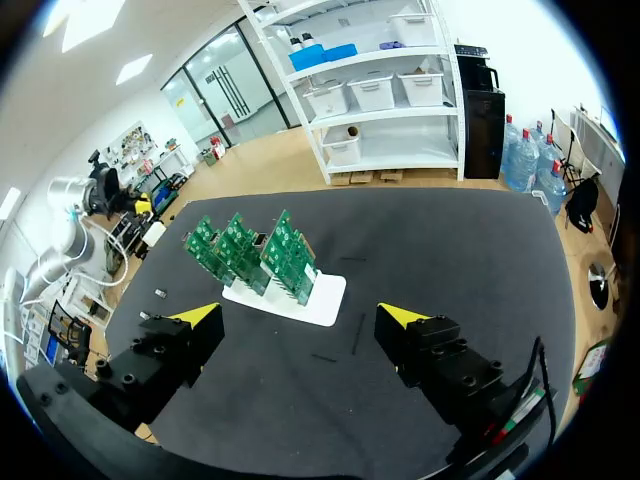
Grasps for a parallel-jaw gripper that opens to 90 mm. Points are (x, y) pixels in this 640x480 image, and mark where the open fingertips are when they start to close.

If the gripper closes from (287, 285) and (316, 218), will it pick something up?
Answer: No

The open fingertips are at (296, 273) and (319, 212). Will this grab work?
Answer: No

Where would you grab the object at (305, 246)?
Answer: [[269, 279], [291, 219]]

